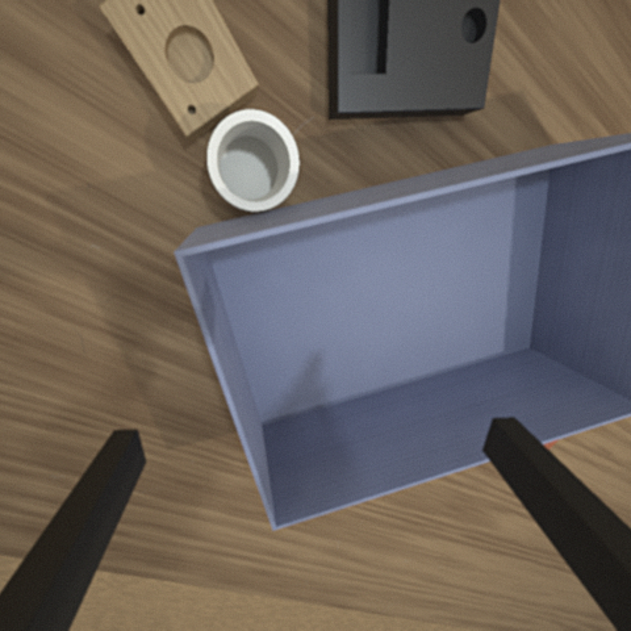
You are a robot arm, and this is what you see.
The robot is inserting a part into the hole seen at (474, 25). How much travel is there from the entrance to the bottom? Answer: roughly 8 millimeters
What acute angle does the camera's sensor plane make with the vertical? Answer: roughly 64°
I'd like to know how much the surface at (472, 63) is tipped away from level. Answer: roughly 0°
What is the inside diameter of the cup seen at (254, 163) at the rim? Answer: roughly 37 millimeters
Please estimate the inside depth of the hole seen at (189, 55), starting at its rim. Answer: roughly 7 millimeters
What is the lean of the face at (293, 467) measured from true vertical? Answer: roughly 0°
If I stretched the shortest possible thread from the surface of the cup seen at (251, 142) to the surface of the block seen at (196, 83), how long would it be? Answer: roughly 8 millimeters
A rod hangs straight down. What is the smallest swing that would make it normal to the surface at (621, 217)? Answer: roughly 90°
